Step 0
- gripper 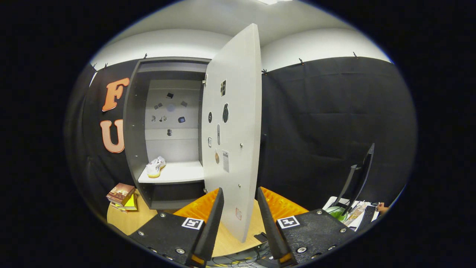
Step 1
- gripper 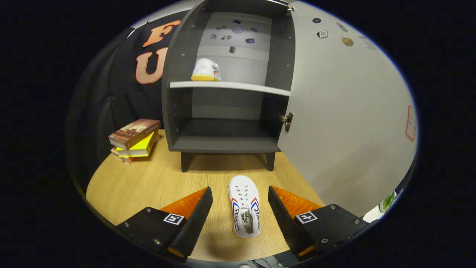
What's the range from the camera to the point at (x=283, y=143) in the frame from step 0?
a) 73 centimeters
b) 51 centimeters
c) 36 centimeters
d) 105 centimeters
d

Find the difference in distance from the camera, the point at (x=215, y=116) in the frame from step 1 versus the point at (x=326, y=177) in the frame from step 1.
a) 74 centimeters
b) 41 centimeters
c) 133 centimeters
b

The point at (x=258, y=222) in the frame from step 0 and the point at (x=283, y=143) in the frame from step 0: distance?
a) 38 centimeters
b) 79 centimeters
b

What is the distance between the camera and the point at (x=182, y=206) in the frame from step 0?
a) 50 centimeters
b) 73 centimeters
a

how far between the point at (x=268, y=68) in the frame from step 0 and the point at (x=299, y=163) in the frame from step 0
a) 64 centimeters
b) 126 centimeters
b

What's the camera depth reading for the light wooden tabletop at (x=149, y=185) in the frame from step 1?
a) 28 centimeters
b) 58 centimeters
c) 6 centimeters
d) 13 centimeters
a

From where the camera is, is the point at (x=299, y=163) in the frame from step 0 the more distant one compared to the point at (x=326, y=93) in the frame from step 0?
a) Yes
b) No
a

